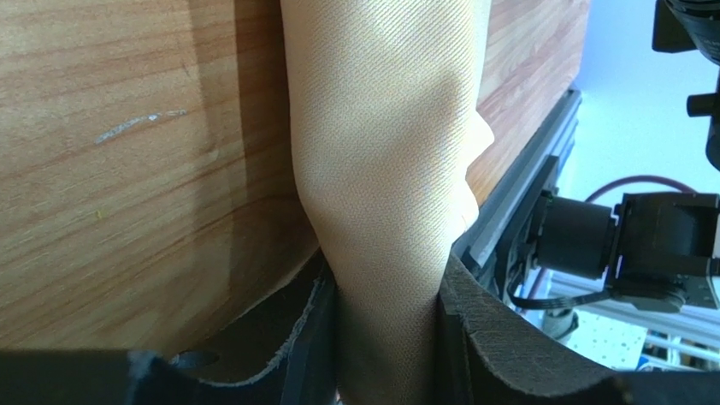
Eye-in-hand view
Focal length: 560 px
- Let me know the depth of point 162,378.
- About 39 mm
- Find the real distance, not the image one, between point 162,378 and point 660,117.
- About 767 mm
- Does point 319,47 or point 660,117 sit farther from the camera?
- Point 660,117
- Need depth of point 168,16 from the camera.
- About 92 mm
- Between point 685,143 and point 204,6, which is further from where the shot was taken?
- Point 685,143
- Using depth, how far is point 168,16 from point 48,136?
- About 28 mm
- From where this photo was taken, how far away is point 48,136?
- About 79 mm
